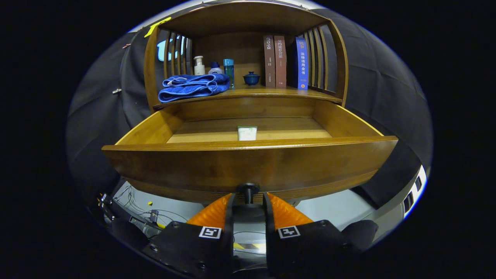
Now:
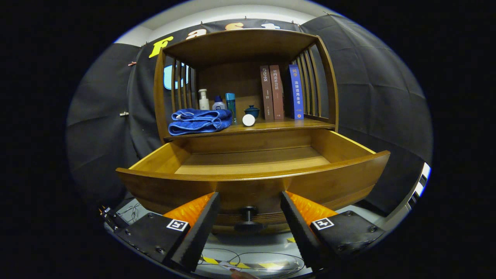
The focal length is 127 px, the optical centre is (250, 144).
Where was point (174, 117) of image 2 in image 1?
[165, 84]
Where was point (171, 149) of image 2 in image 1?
[161, 117]
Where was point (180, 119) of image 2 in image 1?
[171, 85]
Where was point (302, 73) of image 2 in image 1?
[309, 47]
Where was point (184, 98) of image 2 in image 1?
[178, 68]
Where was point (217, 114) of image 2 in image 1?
[213, 78]
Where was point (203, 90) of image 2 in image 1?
[199, 57]
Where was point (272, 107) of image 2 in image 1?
[274, 74]
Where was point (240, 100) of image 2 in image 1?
[239, 67]
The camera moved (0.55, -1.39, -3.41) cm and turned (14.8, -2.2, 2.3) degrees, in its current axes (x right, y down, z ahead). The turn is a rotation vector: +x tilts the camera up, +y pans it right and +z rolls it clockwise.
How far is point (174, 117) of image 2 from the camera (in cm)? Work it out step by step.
Match in image 1: (165, 84)
Lens distortion: too large to triangulate
Estimated depth ≈ 34.2 cm
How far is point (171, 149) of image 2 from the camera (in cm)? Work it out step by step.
Match in image 1: (161, 117)
Lens distortion: too large to triangulate
Estimated depth ≈ 33.5 cm
